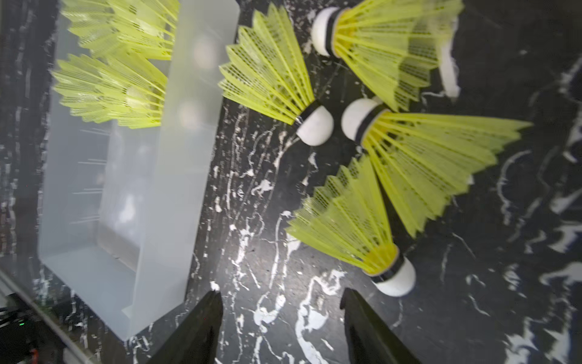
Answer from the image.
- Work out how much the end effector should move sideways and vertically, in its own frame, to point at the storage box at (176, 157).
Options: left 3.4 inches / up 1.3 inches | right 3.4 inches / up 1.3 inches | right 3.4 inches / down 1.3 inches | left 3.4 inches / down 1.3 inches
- left 3.4 inches / up 1.3 inches
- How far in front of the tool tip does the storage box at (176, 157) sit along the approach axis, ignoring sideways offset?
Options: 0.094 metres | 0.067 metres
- 0.094 metres
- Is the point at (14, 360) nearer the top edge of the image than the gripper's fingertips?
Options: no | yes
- no
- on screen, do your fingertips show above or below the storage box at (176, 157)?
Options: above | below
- below
